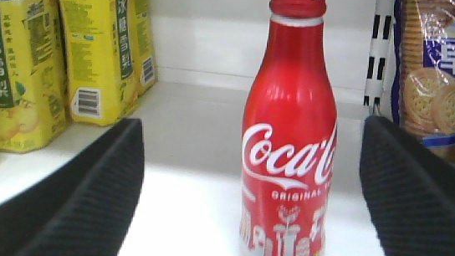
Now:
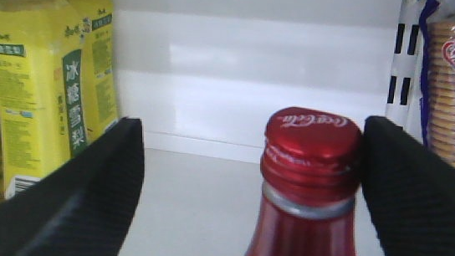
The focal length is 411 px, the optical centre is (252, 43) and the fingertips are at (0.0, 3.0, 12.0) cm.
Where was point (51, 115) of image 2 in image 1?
[107, 39]
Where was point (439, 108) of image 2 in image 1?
[408, 29]
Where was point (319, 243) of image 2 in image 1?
[303, 41]
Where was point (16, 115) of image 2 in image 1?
[80, 39]
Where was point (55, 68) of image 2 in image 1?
[111, 1]
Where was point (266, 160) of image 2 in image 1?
out of view
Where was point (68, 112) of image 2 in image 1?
[119, 39]
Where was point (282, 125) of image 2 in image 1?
out of view
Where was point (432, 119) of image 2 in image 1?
[403, 39]
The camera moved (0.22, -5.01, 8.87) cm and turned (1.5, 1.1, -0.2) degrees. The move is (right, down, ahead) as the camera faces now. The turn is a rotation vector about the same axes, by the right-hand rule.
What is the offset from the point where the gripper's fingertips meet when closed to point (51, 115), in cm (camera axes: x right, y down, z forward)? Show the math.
Same point in image 1: (107, 39)
Lens distortion: small
With the camera's turn undone = (107, 39) rotated by (-1.5, -1.1, 0.2) degrees = (98, 49)
Shift in y = 49 - 115 = -66 px
Pixels from centre = 49 - 43 = 6 px
Depth = (focal length * move down - pixels from centre * move ahead) / shift = (411 * (-5.01) - 6 * 8.87) / (-66) = (-2059.11 - 53.22) / (-66) = -2112.33 / (-66) = 32.0 cm
Right of the camera = (x - centre x) * depth / focal length = (51 - 252) * 32.0 / 411 = -15.6 cm
Down from the camera = (y - centre y) * depth / focal length = (115 - 43) * 32.0 / 411 = 5.6 cm
Offset = (right, down, depth) - fingertips = (-15.6, 5.6, 32.0) - (0.0, 3.0, 12.0) = (-15.6, 2.6, 20.0) cm
Between the fingers? no
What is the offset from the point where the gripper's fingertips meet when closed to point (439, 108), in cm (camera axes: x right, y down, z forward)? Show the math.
Same point in image 1: (408, 29)
Lens distortion: small
With the camera's turn undone = (408, 29) rotated by (-1.5, -1.1, 0.2) degrees = (399, 40)
Shift in y = 40 - 108 = -68 px
Pixels from centre = 40 - 43 = -3 px
Depth = (focal length * move down - pixels from centre * move ahead) / shift = (411 * (-5.01) - (-3) * 8.87) / (-68) = (-2059.11 - (-26.61)) / (-68) = -2032.5 / (-68) = 29.9 cm
Right of the camera ≈ 13.4 cm
Down from the camera ≈ 4.7 cm
Offset = (right, down, depth) - fingertips = (13.4, 4.7, 29.9) - (0.0, 3.0, 12.0) = (13.4, 1.7, 17.9) cm
Between the fingers? no
